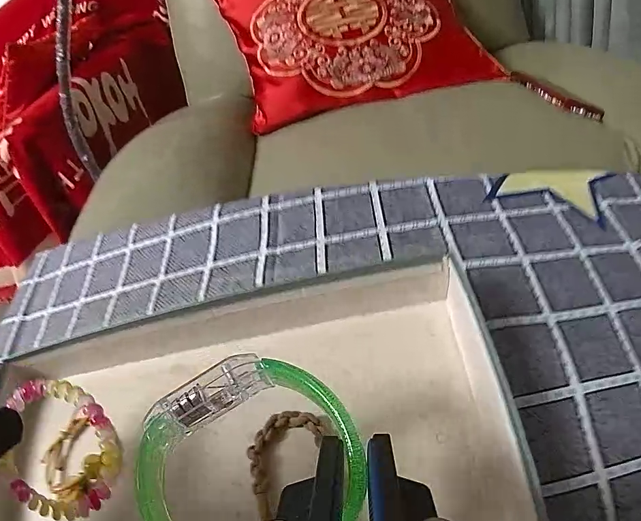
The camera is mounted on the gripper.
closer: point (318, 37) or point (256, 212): point (256, 212)
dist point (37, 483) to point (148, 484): 145 mm
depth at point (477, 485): 143 mm
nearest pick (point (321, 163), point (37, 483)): point (37, 483)
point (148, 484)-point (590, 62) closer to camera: point (148, 484)
